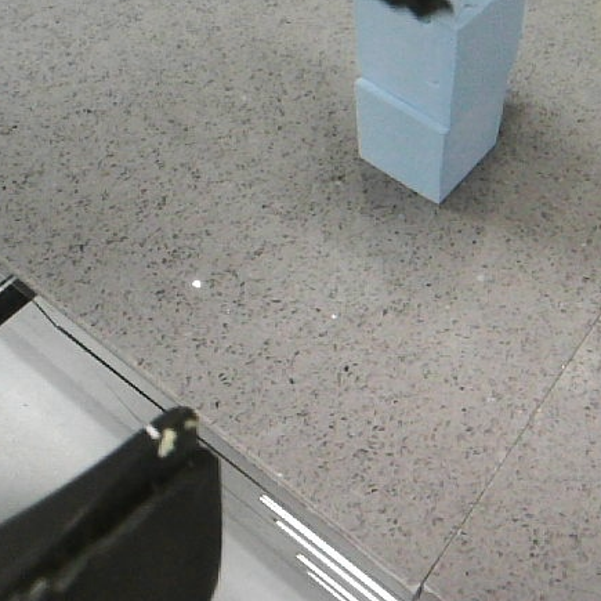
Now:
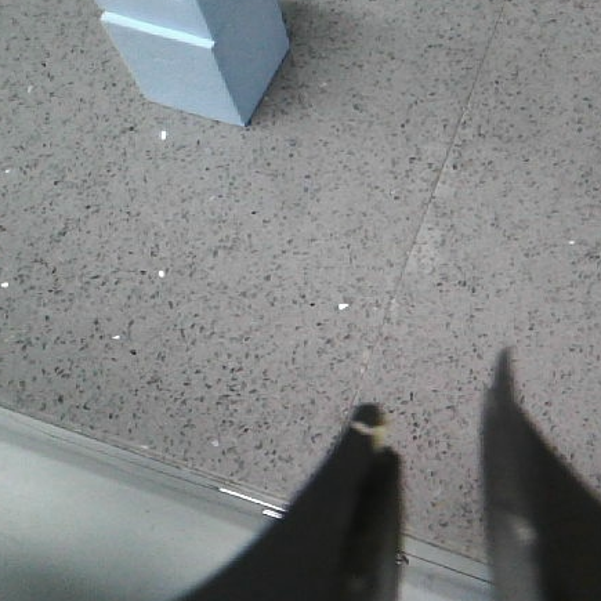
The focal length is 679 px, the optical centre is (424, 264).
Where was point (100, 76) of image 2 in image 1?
[324, 124]
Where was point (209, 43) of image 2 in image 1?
[444, 130]
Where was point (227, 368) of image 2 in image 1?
[371, 424]
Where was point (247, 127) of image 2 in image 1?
[441, 206]
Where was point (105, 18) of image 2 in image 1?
[359, 83]
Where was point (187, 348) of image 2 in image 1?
[339, 393]
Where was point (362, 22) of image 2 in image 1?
[567, 139]
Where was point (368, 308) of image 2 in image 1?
[513, 410]
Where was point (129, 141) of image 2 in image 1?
[335, 188]
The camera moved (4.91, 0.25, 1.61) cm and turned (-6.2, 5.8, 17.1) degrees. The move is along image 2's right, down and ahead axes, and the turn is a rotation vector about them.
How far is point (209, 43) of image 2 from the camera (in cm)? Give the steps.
In image 1: (444, 130)
Lens distortion: small
With the camera's turn undone = (444, 130) rotated by (6.2, -5.8, -17.1) degrees = (323, 62)
Shift in x = 323 - 209 = 114 px
Pixels from centre = 323 - 424 = -101 px
Depth = (focal length × move right - pixels from centre × move ahead) / shift = (679 × 4.91 - (-101) × 1.61) / 114 = (3333.89 - (-162.61)) / 114 = 3496.5 / 114 = 30.7 cm
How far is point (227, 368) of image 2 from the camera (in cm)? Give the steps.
In image 1: (371, 424)
Lens distortion: small
With the camera's turn undone = (371, 424) rotated by (6.2, -5.8, -17.1) degrees = (342, 369)
Shift in x = 342 - 227 = 115 px
Pixels from centre = 342 - 424 = -82 px
Depth = (focal length × move right - pixels from centre × move ahead) / shift = (679 × 4.91 - (-82) × 1.61) / 115 = (3333.89 - (-132.02)) / 115 = 3465.91 / 115 = 30.1 cm
